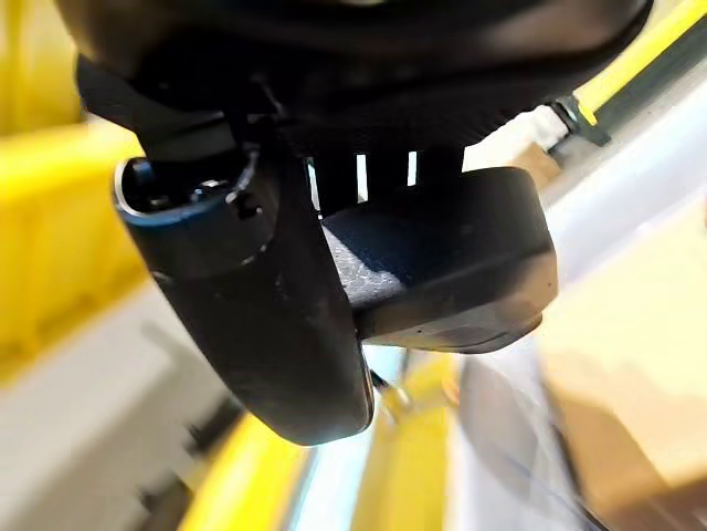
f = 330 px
Query: Looking at this photo, what's the depth of the spot at pixel 467,189?
A: 3.3 inches B: 12.9 inches C: 6.5 inches
Result: A: 3.3 inches
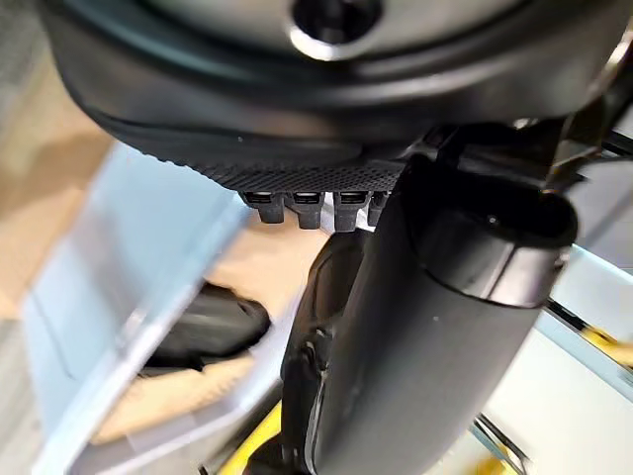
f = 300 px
Query: Looking at this photo, what's the depth of the spot at pixel 561,102?
A: 3.5 inches B: 1.7 inches
Result: B: 1.7 inches
